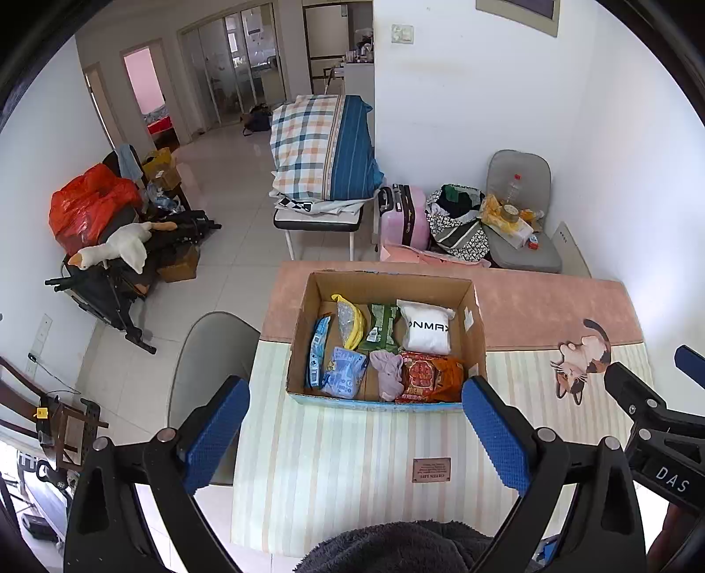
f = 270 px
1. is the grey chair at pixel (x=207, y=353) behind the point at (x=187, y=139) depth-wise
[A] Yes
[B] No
B
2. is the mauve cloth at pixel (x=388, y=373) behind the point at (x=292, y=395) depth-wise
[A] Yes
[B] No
A
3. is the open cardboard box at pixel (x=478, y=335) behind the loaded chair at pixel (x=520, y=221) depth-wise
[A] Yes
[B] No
B
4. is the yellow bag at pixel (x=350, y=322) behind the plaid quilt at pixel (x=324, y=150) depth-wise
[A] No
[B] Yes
A
